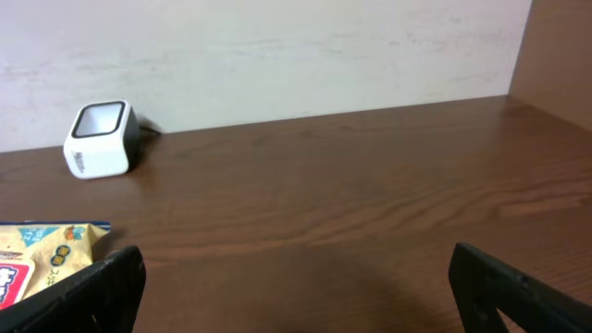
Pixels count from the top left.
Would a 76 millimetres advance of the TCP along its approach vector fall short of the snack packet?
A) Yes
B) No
A
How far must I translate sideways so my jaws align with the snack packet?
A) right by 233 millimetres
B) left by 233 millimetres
B
